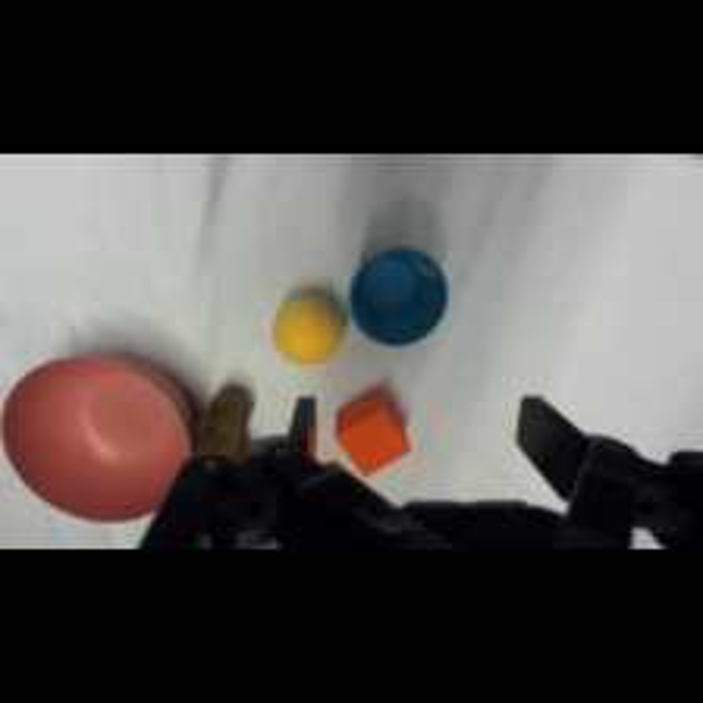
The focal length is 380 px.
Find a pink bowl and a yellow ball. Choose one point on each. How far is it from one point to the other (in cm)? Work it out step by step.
Pink bowl: pixel (101, 440), depth: about 41.7 cm
Yellow ball: pixel (305, 327), depth: about 33.1 cm
Difference in the image plane: about 26.3 cm
Depth difference = 41.7 - 33.1 = 8.6 cm
Distance = sqrt(difference in the image plane^2 + depth difference^2) = sqrt(26.3^2 + 8.6^2) = 27.7 cm
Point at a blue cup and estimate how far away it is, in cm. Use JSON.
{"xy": [400, 296], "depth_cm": 38.2}
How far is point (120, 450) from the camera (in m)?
0.422
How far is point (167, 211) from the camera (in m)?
0.356
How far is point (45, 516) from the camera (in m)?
0.454
